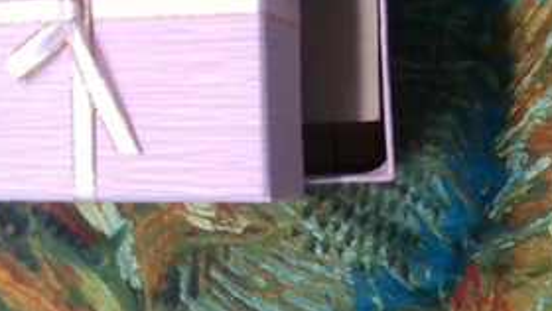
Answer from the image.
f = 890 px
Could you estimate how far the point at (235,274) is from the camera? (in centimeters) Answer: approximately 43.8 centimeters
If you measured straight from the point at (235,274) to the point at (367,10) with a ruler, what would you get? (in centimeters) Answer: approximately 15.2 centimeters
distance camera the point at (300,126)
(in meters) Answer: approximately 0.351 meters
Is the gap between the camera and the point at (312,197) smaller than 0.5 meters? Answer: yep
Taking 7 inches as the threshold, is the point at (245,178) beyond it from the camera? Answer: yep
